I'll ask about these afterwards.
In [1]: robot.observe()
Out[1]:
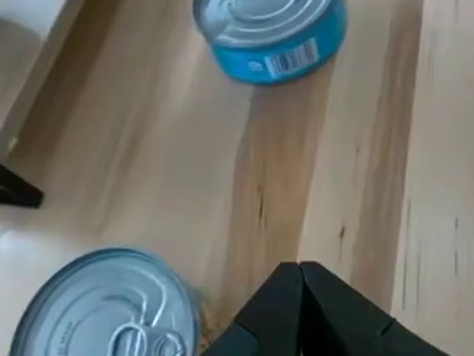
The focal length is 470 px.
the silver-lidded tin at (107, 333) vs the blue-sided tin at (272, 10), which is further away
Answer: the blue-sided tin
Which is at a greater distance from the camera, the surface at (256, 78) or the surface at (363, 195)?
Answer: the surface at (256, 78)
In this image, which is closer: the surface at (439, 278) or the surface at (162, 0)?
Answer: the surface at (439, 278)
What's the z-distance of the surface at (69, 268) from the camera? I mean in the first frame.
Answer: 213 mm
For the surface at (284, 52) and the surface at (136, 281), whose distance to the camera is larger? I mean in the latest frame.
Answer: the surface at (284, 52)
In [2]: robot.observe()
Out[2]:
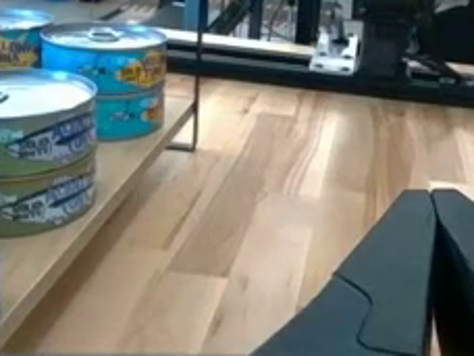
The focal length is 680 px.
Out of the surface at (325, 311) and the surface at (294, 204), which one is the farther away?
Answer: the surface at (294, 204)
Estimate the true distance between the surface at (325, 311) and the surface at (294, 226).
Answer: 418 mm
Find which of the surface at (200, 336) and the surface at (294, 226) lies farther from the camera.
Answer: the surface at (294, 226)
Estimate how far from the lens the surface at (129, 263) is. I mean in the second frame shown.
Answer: 440 mm
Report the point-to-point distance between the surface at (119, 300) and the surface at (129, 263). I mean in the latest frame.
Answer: 36 mm
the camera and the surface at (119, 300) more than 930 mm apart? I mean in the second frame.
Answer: no
